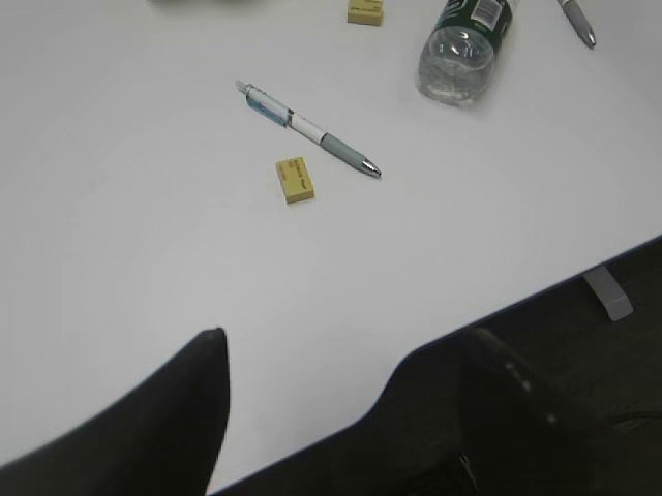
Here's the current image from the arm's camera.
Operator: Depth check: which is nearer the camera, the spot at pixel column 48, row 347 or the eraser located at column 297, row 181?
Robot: spot at pixel column 48, row 347
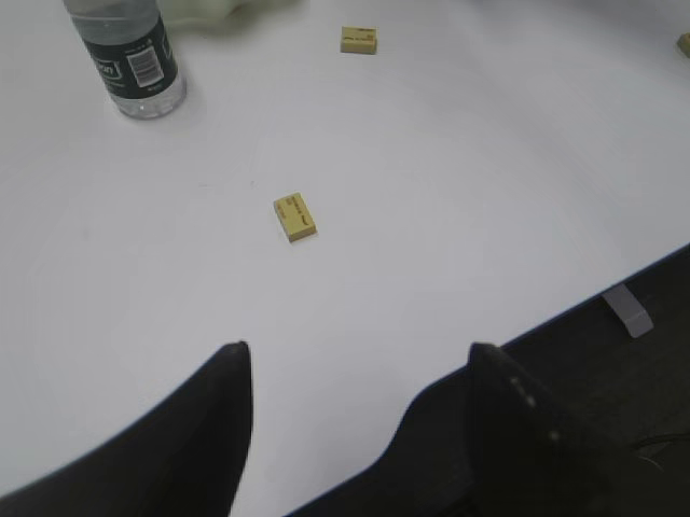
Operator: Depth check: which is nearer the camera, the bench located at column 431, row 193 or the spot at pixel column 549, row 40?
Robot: bench located at column 431, row 193
